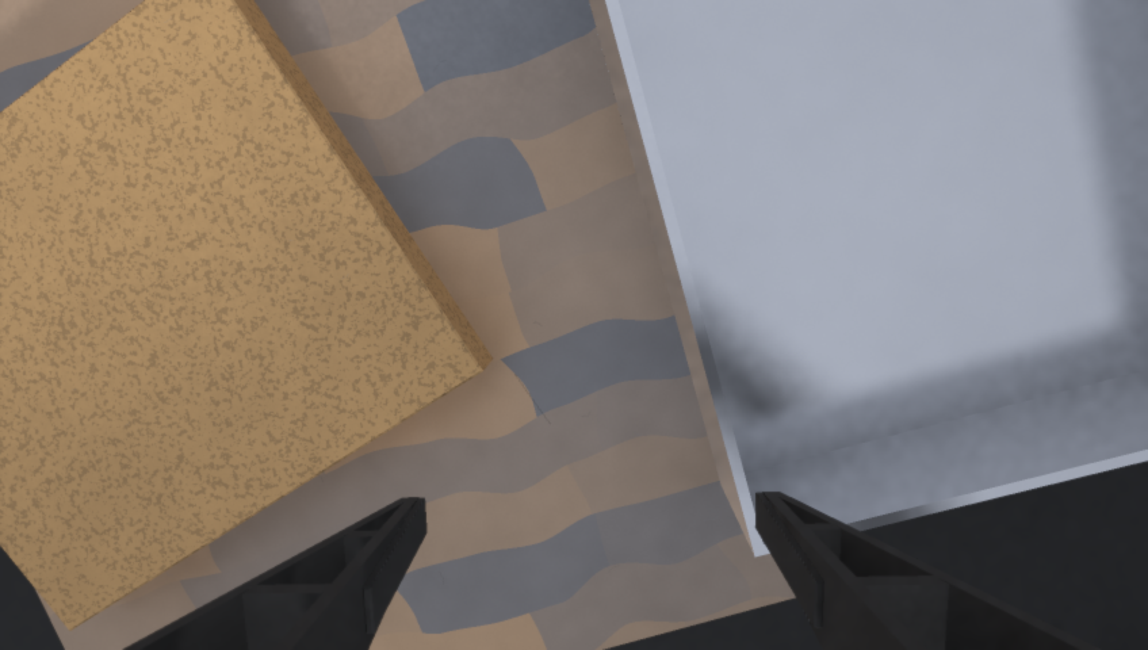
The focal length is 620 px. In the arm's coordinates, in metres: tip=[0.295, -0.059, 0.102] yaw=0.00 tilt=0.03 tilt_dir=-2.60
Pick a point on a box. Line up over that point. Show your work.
Box: pixel (192, 301)
Where the gripper would land: (593, 392)
Error right in the image ~ -0.142 m
Error up in the image ~ 0.042 m
Image right, in the arm's axes = (cos(yaw), sin(yaw)) = (cos(0.00), sin(0.00)) = (1.000, 0.000)
Image up, in the arm's axes = (-sin(yaw), cos(yaw)) = (0.000, 1.000)
Move = error right * image right + error up * image up = -0.142 * (1.000, 0.000) + 0.042 * (0.000, 1.000) = (-0.142, 0.042) m
New position = tip + move = (0.295, -0.059) + (-0.142, 0.042) = (0.153, -0.017) m
Length of the move = sqrt((-0.142)**2 + 0.042**2) = 0.148 m
Lined up already (within 0.02 m)? 0.148 >= 0.02, so no
